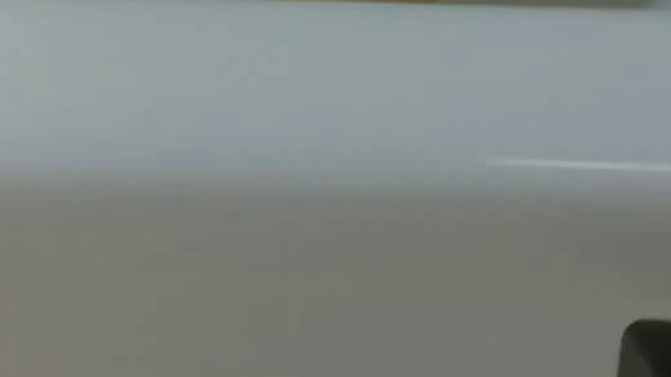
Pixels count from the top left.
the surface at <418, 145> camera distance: 11.1 centimeters
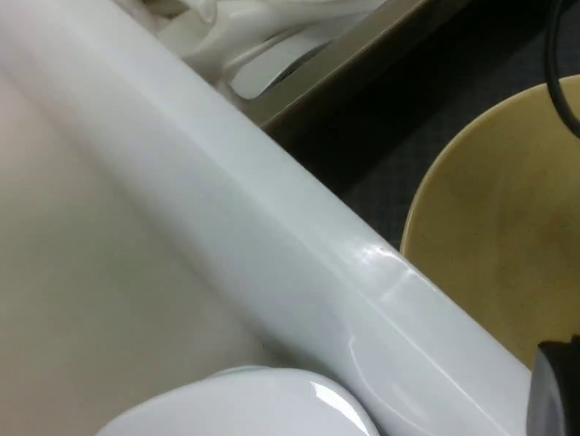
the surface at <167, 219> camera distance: 34.7 centimeters
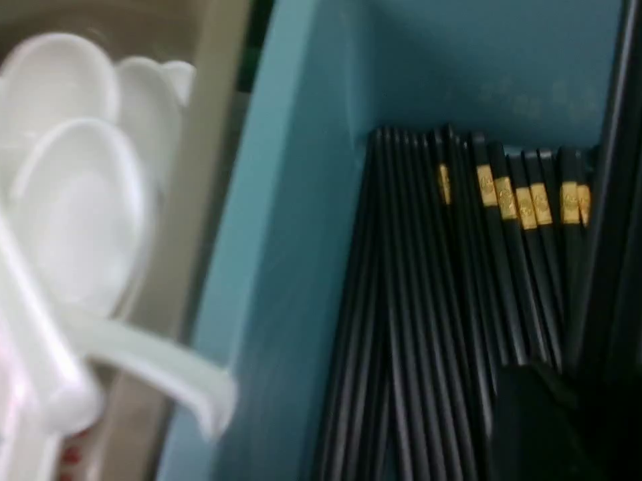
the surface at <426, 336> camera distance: 25.0 centimeters
